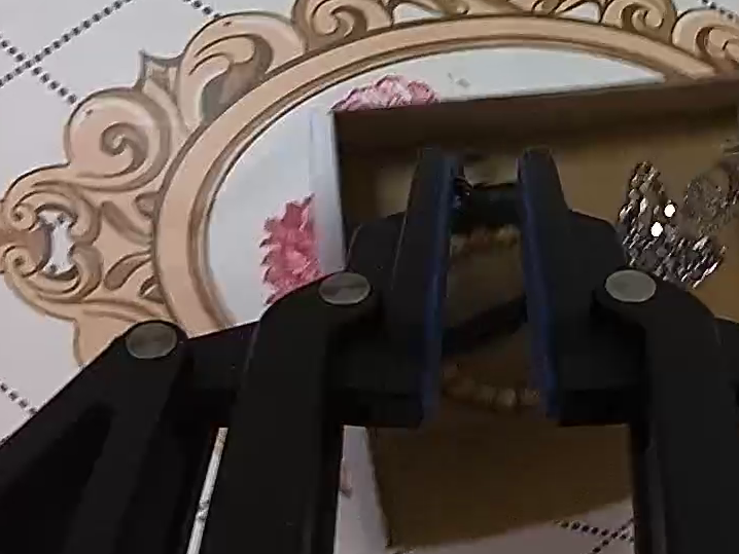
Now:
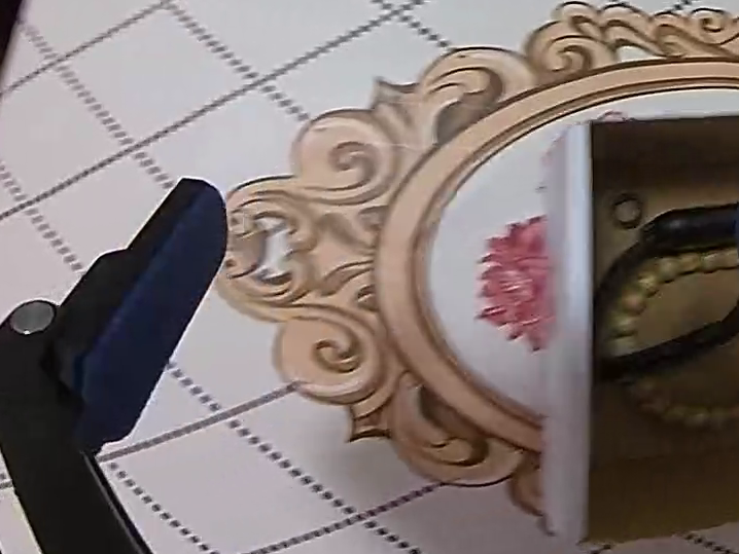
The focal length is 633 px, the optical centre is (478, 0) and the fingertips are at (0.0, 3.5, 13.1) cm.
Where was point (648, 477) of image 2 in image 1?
[464, 466]
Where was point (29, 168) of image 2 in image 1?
out of view
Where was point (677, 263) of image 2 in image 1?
[468, 240]
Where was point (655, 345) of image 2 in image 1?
[456, 325]
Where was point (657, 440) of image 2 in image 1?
[470, 424]
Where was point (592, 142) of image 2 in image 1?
[336, 121]
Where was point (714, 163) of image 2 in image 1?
[504, 132]
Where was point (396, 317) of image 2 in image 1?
[183, 307]
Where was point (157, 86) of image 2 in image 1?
out of view
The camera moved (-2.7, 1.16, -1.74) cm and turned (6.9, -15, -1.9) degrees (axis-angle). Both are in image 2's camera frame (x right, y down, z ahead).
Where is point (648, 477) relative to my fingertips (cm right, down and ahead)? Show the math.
Match in image 1: (464, 466)
Lens distortion: too large to triangulate
Depth by eye ≈ 17.5 cm
Right of the camera ≈ 6.2 cm
Down from the camera ≈ 17.4 cm
From the fingertips = (right, down, depth) − fingertips = (6.2, 17.4, 17.5) − (0.0, 3.5, 13.1) = (6.2, 13.9, 4.4) cm
Between the fingers? no
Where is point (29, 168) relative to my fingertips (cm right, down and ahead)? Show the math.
Match in image 1: out of view, so can't triangulate
Depth by eye ≈ 22.1 cm
Right of the camera ≈ -19.9 cm
Down from the camera ≈ 7.4 cm
From the fingertips = (right, down, depth) − fingertips = (-19.9, 7.4, 22.1) − (0.0, 3.5, 13.1) = (-19.9, 3.9, 9.0) cm
Between the fingers? no
